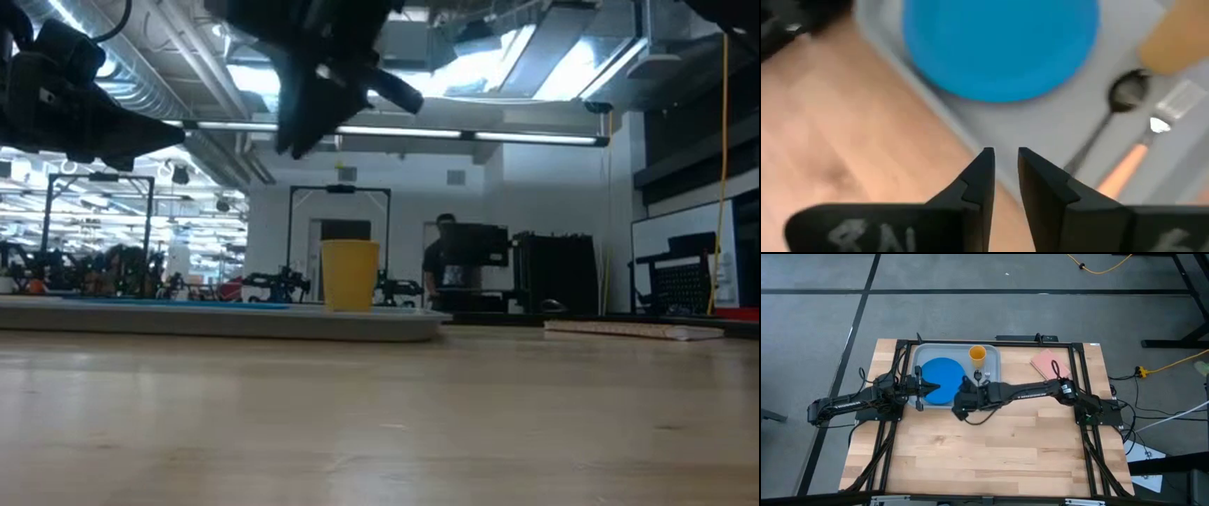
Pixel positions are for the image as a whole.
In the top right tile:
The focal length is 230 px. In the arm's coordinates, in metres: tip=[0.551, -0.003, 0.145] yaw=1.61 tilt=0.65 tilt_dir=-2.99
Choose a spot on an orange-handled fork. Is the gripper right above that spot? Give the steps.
Orange-handled fork: at (1142, 151)
Where the gripper would land: (1004, 180)
Error right in the image ≈ 0.151 m
Error up in the image ≈ 0.031 m
Image right, in the arm's axes = (cos(yaw), sin(yaw)) = (cos(1.61), sin(1.61)) = (-0.039, 0.999)
Image up, in the arm's axes = (-sin(yaw), cos(yaw)) = (-0.999, -0.039)
Move = error right × image right + error up × image up = 0.151 × (-0.039, 0.999) + 0.031 × (-0.999, -0.039) = (-0.037, 0.150) m
New position = tip + move = (0.551, -0.003) + (-0.037, 0.150) = (0.514, 0.147) m
Length of the move = √((-0.037)² + 0.150²) = 0.154 m
Lined up (within 0.02 m)? 0.154 ≥ 0.02, so no
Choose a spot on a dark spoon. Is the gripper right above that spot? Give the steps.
Dark spoon: at (1111, 111)
Where the gripper would land: (1004, 180)
Error right in the image ≈ 0.123 m
Error up in the image ≈ 0.076 m
Image right, in the arm's axes = (cos(yaw), sin(yaw)) = (cos(1.61), sin(1.61)) = (-0.039, 0.999)
Image up, in the arm's axes = (-sin(yaw), cos(yaw)) = (-0.999, -0.039)
Move = error right × image right + error up × image up = 0.123 × (-0.039, 0.999) + 0.076 × (-0.999, -0.039) = (-0.081, 0.120) m
New position = tip + move = (0.551, -0.003) + (-0.081, 0.120) = (0.470, 0.117) m
Length of the move = √((-0.081)² + 0.120²) = 0.145 m
Lined up (within 0.02 m)? 0.145 ≥ 0.02, so no
